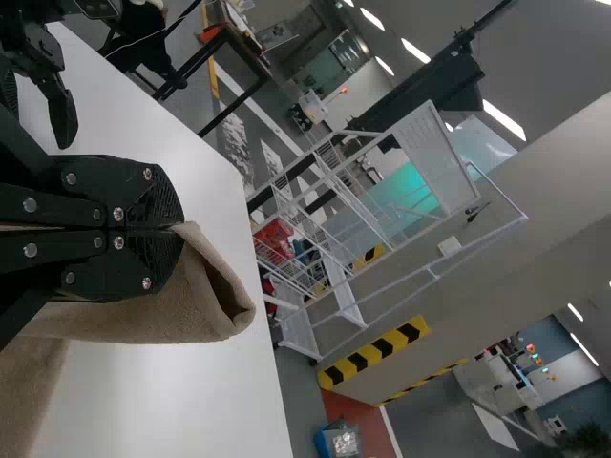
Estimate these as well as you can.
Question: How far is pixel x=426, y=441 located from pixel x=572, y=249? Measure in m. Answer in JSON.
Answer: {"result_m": 2.3}

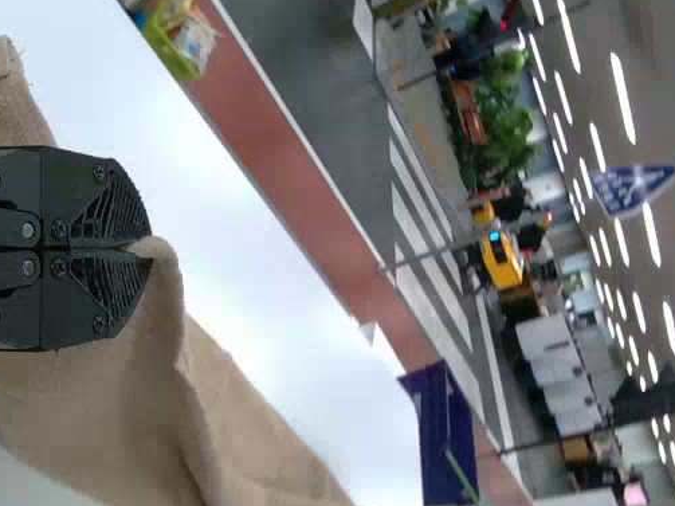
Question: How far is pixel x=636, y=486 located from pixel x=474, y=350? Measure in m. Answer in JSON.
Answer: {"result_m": 5.9}

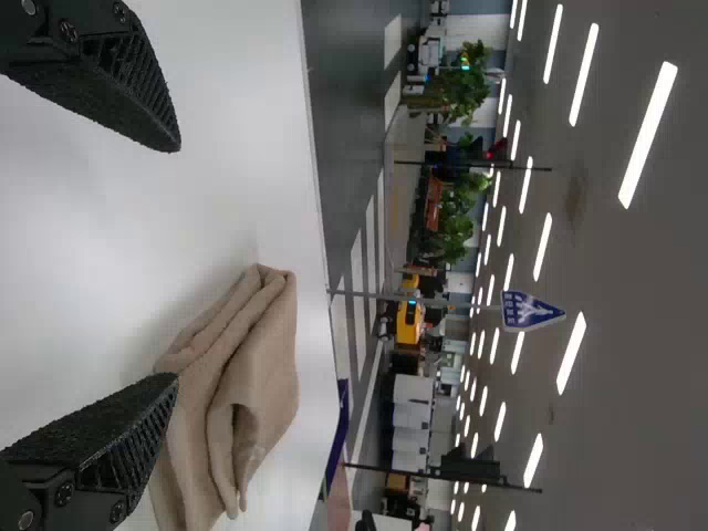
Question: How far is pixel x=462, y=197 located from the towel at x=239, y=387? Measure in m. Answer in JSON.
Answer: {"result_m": 11.5}

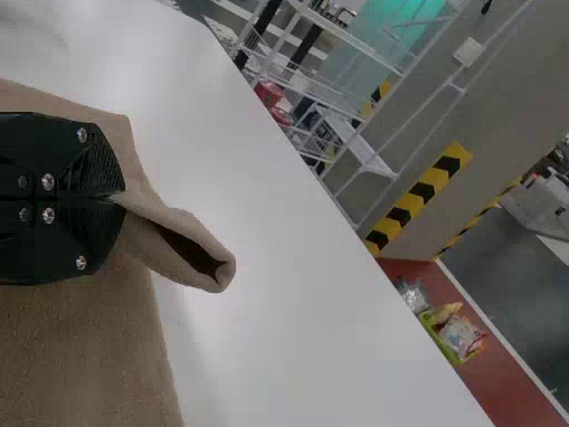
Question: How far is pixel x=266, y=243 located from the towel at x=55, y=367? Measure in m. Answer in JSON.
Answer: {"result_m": 0.3}

